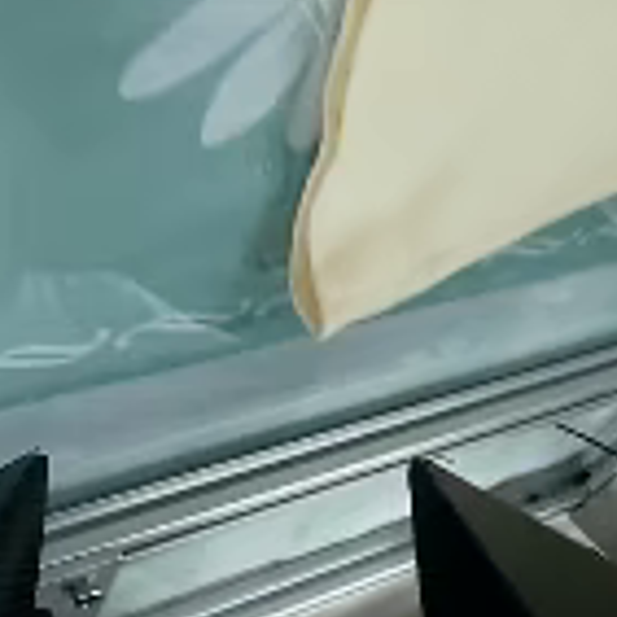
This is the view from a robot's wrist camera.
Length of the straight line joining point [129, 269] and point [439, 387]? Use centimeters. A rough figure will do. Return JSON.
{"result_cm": 17}

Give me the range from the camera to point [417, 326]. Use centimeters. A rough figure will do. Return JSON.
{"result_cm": 32}

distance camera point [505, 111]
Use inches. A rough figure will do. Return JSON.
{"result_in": 10}

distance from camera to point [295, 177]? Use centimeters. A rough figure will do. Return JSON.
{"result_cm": 23}

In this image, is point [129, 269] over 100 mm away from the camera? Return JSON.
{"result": true}

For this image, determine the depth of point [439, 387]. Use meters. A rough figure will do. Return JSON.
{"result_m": 0.37}

